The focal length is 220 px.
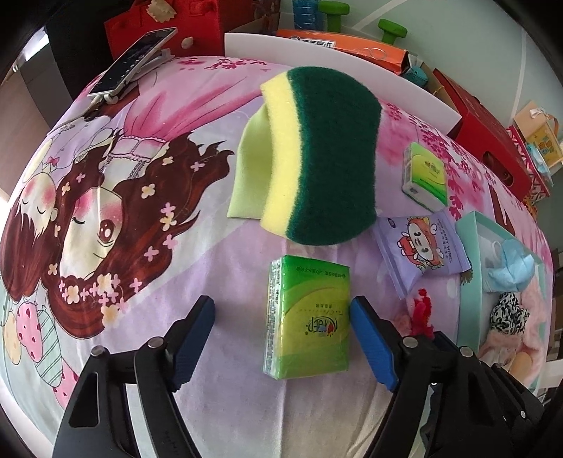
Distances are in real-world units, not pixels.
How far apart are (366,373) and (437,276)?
0.10 m

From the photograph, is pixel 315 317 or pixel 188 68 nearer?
pixel 315 317

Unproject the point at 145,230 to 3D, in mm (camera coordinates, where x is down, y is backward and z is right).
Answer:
(-9, -129, -93)

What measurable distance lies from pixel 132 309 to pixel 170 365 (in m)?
0.07

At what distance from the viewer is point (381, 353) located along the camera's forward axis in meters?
0.07

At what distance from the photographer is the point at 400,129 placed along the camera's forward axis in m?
0.21

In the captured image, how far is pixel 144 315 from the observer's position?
11.1cm

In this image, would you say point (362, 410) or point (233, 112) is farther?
point (233, 112)

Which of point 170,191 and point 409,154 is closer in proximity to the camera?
point 170,191

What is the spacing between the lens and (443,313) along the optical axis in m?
0.14

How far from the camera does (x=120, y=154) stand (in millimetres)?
146

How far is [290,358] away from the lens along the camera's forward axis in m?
0.10

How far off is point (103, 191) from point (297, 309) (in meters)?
0.18

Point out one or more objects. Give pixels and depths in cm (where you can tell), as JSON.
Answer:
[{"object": "phone", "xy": [133, 59]}, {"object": "green tissue pack", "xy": [309, 316], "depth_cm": 10.3}]

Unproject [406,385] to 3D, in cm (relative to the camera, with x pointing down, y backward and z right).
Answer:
(4.6, -4.9, 4.1)

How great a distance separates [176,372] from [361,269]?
0.413 ft

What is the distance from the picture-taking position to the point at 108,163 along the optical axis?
141mm

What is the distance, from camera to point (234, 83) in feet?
0.64
